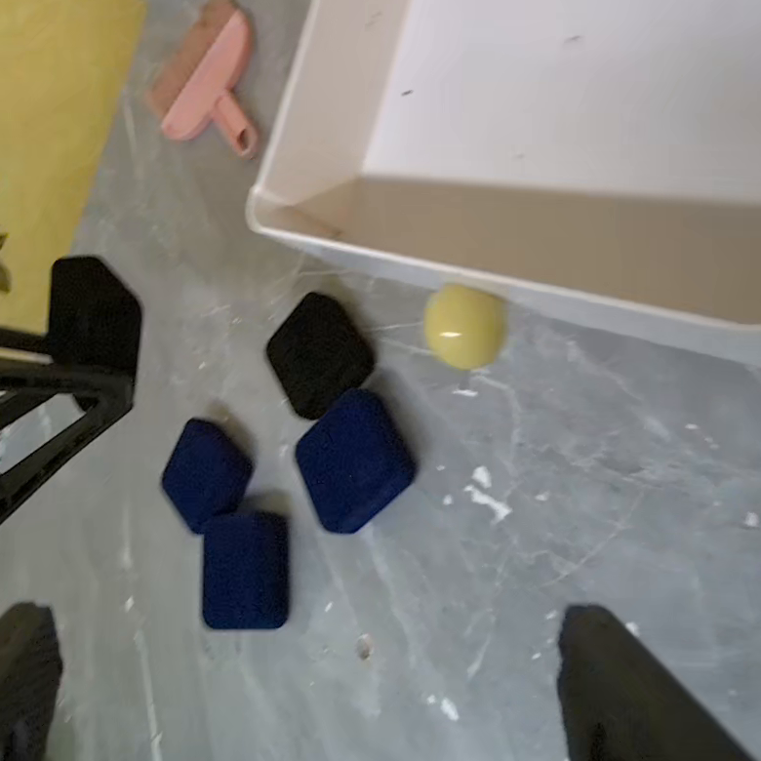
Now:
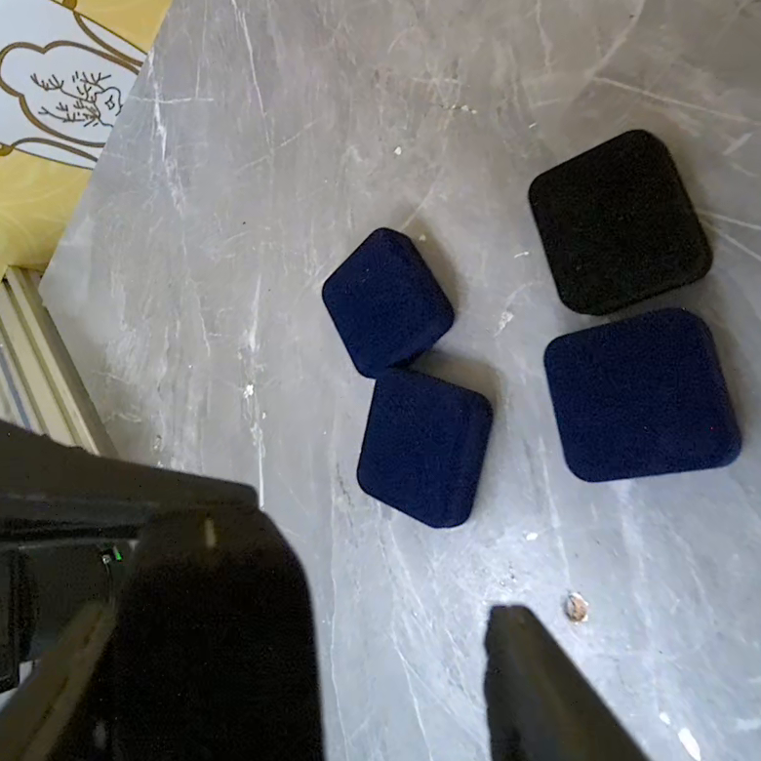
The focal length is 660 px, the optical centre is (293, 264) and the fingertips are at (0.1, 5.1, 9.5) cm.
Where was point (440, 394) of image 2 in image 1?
[241, 519]
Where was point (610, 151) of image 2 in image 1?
[297, 311]
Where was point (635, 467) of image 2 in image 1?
[354, 506]
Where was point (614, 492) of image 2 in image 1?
[364, 540]
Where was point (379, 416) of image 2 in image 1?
[210, 561]
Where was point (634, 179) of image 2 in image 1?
[311, 321]
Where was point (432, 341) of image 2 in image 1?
[241, 490]
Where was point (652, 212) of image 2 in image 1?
[323, 337]
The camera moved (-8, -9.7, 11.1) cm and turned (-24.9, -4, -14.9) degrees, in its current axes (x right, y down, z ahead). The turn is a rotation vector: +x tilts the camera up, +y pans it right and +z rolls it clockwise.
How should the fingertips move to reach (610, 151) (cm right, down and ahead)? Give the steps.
In image 1: (297, 311)
Lens distortion: small
Without the rotation = (297, 311) rotated by (24.9, 4, 14.9) degrees = (372, 22)
Parallax in x = 372 - 610 = -238 px
Pixels from centre = 372 - 293 = 79 px
Depth = (focal length · move right - pixels from centre · move ahead) / parallax = (660 · (-8) - 79 · 11.1) / (-238) = (-5280 - 876.9) / (-238) = -6156.9 / (-238) = 25.9 cm
Right of the camera ≈ 12.4 cm
Down from the camera ≈ -4.1 cm
From the fingertips = (right, down, depth) - fingertips = (12.4, -4.1, 25.9) - (0.1, 5.1, 9.5) = (12.3, -9.2, 16.4) cm
Between the fingers? no
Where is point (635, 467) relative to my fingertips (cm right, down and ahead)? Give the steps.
In image 1: (354, 506)
Lens distortion: small
Without the rotation = (354, 506) rotated by (24.9, 4, 14.9) degrees = (371, 225)
Parallax in x = 371 - 635 = -264 px
Pixels from centre = 371 - 293 = 78 px
Depth = (focal length · move right - pixels from centre · move ahead) / parallax = (660 · (-8) - 78 · 11.1) / (-264) = (-5280 - 865.8) / (-264) = -6145.8 / (-264) = 23.3 cm
Right of the camera ≈ 12.1 cm
Down from the camera ≈ 6.7 cm
From the fingertips = (right, down, depth) - fingertips = (12.1, 6.7, 23.3) - (0.1, 5.1, 9.5) = (12.0, 1.6, 13.8) cm
Between the fingers? no
